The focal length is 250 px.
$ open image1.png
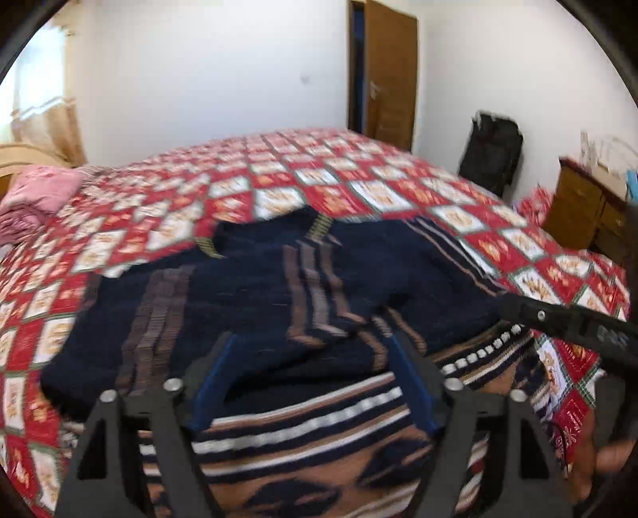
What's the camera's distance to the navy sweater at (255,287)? 21.6 cm
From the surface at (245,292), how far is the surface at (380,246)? 15.5 cm
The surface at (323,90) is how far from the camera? 185.8 cm
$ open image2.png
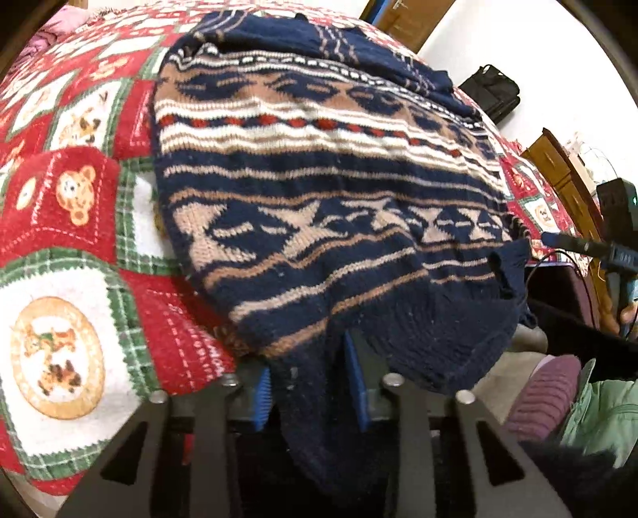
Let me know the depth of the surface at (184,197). 11.0 cm
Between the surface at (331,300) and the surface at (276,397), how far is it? 5.4 cm
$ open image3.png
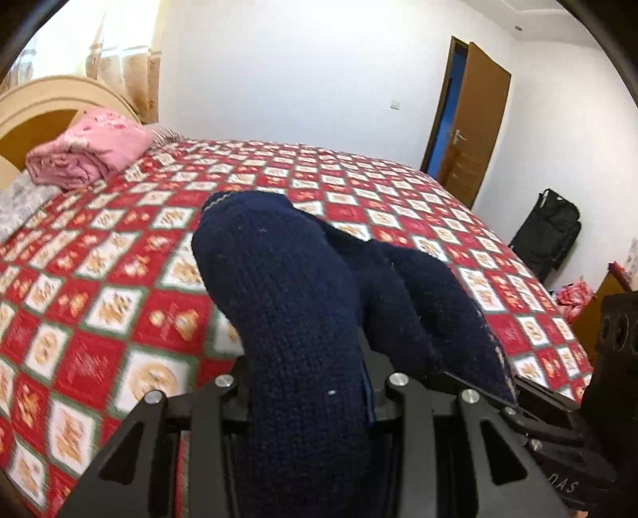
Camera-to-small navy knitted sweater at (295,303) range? 9.0 cm
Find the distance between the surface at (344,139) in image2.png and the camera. 15.8 cm
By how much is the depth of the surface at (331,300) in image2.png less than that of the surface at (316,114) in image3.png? 162.3 cm
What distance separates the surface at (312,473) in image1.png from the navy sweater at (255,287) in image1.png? 16.0 cm
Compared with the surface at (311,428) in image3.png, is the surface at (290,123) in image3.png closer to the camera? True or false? false
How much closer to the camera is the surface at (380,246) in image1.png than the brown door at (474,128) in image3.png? 141.8 cm
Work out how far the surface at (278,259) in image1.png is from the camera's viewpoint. 24.3 cm
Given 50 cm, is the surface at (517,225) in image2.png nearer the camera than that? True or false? true
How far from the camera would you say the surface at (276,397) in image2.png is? 9.7 cm
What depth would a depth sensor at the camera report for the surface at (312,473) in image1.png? 11.7 cm
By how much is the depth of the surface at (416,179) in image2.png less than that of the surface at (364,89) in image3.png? 145.6 cm
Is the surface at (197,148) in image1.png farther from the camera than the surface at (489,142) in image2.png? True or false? true
